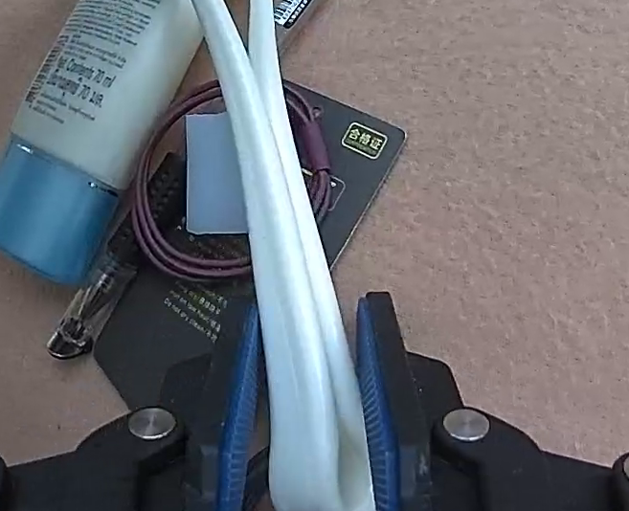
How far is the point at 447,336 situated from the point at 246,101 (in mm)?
64

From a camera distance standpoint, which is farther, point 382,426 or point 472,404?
point 472,404

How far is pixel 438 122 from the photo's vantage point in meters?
0.128

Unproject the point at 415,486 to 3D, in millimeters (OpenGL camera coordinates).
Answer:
(13, -31, -73)

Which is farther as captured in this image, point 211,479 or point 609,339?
point 609,339

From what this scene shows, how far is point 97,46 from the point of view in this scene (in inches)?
5.40

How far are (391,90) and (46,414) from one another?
0.131 metres

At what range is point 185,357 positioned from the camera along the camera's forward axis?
14.0cm

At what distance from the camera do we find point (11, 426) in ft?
0.528

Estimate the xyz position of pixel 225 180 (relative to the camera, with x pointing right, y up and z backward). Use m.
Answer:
(-0.020, 0.017, -0.130)

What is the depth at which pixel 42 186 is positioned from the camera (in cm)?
13.9

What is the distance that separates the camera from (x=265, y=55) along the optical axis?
5.12 inches

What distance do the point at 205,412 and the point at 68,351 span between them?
8.0 centimetres

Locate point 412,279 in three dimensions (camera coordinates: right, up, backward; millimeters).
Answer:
(21, -5, -125)

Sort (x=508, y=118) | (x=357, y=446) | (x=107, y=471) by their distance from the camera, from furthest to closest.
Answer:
(x=508, y=118)
(x=357, y=446)
(x=107, y=471)

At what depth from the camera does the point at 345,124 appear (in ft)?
0.446

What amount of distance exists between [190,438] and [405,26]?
10.6 cm

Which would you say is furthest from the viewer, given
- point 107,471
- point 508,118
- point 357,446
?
point 508,118

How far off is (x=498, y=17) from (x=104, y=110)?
0.100 meters

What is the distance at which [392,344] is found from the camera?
0.325 feet

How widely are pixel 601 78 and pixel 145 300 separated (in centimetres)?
12.2

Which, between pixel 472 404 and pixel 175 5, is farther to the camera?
pixel 175 5

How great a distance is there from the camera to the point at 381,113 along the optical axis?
0.438ft
